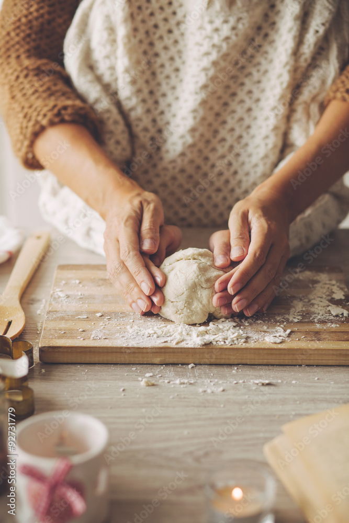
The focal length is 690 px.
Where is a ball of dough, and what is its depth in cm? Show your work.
Pixel: (190, 286)
Edge pixels: (187, 324), (193, 248)
Size in pixels = sqrt((193 - 187)**2 + (324 - 248)**2) = 76 px
Actual size ~ 9.7 cm
Depth = focal length * actual size / size in pixels = 690 * 9.7 / 76 = 88.1 cm
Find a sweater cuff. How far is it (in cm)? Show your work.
Pixel: (55, 119)
Edge pixels: (15, 151), (90, 107)
Size in pixels = sqrt((90 - 15)**2 + (151 - 107)**2) = 87 px
Actual size ~ 12.4 cm
Depth = focal length * actual size / size in pixels = 690 * 12.4 / 87 = 98.3 cm
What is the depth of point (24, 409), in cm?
71.3
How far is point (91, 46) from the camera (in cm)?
103.0
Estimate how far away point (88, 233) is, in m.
1.064
